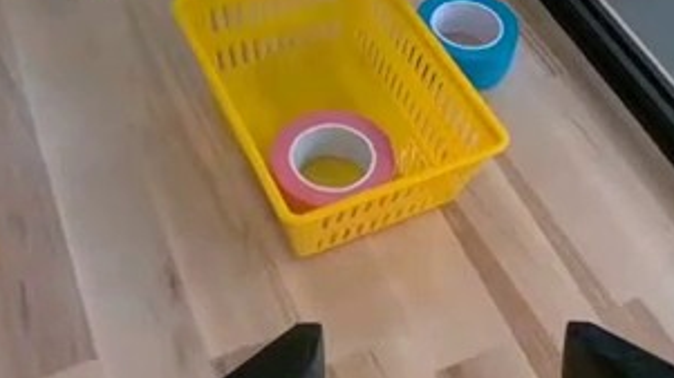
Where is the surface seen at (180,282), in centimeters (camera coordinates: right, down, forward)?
(-7.2, 4.4, 34.2)

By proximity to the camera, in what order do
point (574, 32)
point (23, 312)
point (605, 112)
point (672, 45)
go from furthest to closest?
point (672, 45)
point (574, 32)
point (605, 112)
point (23, 312)

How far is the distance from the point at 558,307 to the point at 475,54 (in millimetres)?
153

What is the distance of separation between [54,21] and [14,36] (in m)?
0.024

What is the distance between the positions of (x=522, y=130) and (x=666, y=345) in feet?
0.465

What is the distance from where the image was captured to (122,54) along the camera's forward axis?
42.7 cm

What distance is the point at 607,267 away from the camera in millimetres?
359

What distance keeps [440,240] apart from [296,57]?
141 mm

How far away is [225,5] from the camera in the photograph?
0.387m

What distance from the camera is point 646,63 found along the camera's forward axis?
0.425m

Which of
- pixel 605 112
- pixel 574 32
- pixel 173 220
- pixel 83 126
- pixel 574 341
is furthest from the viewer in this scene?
pixel 574 32

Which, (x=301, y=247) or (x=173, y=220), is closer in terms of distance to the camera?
(x=301, y=247)

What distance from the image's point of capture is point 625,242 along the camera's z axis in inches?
14.53

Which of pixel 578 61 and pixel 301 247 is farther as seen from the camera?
pixel 578 61

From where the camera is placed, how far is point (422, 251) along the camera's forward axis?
0.359 meters

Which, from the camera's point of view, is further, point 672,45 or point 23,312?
point 672,45

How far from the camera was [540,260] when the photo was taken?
0.360 metres

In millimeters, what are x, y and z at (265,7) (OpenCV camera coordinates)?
(-38, -97, 400)

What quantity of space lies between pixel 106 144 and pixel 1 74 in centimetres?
7.8

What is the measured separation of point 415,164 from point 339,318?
101mm

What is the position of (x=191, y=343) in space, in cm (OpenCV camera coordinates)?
(-6.4, 6.9, 32.5)

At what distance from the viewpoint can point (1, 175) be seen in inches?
14.67

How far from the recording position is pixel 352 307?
34.0 cm
